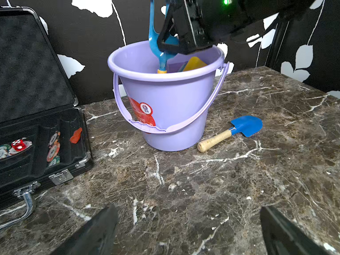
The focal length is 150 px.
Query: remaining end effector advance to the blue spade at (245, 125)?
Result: 11.1 inches.
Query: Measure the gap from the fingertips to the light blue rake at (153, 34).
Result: 10.0 inches.
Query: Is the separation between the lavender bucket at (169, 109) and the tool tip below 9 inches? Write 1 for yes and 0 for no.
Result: 1
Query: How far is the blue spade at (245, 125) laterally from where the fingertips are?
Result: 5.9 inches right.
